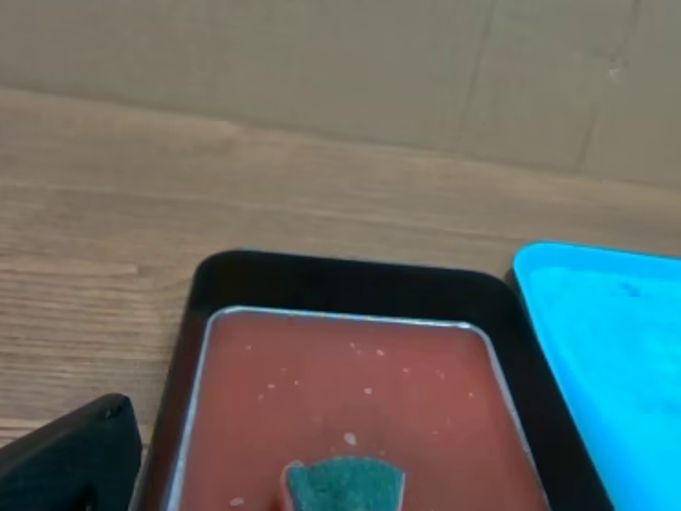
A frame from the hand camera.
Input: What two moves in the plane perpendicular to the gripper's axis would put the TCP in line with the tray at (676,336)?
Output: Move 180 millimetres right and 195 millimetres down.
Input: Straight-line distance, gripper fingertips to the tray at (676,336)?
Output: About 385 millimetres straight-line.
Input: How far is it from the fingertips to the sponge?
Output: Something like 170 millimetres.
